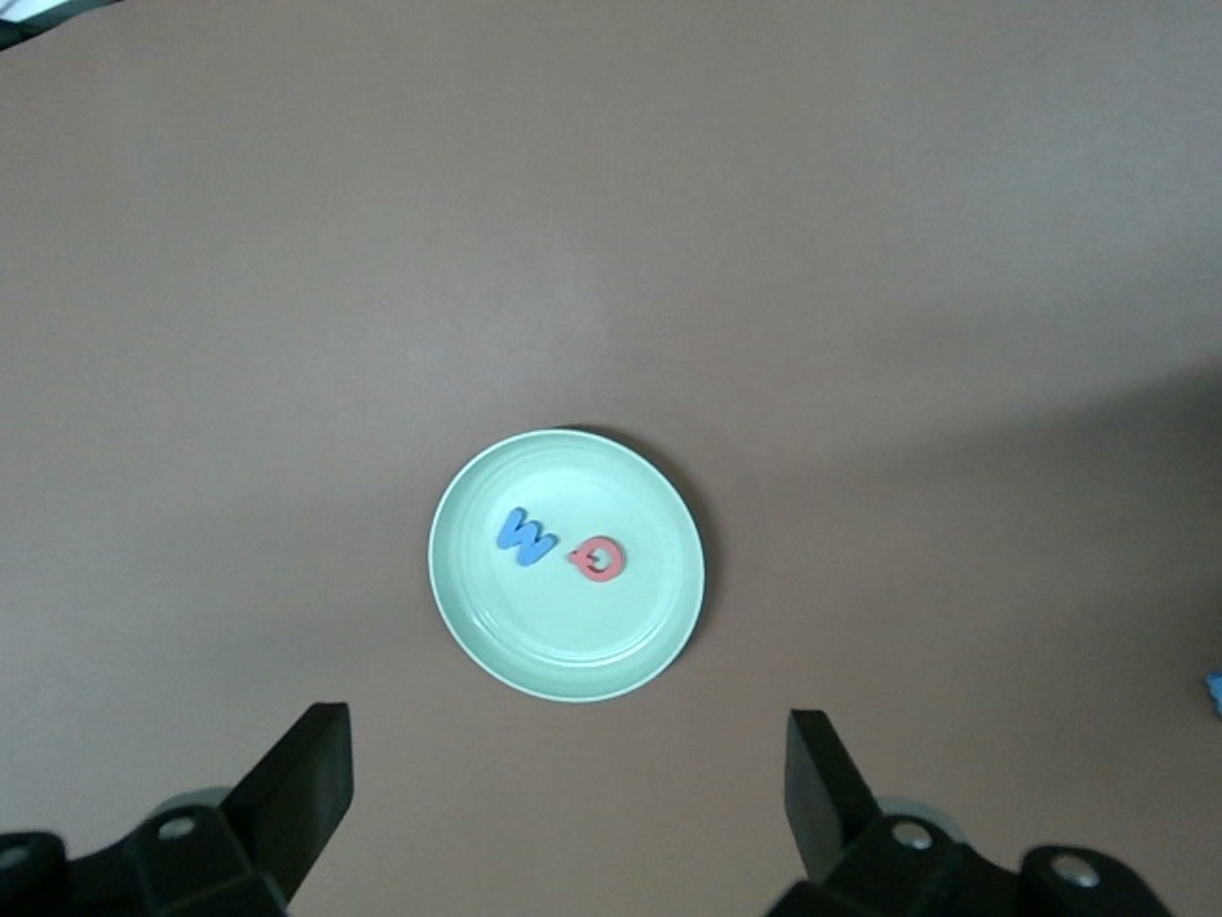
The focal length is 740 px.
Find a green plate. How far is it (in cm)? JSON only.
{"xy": [566, 625], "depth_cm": 55.0}
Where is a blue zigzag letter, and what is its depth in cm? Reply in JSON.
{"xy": [520, 533], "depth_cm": 54.1}
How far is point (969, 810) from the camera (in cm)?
53.0
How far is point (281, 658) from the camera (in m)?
0.610
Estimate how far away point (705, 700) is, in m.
0.550
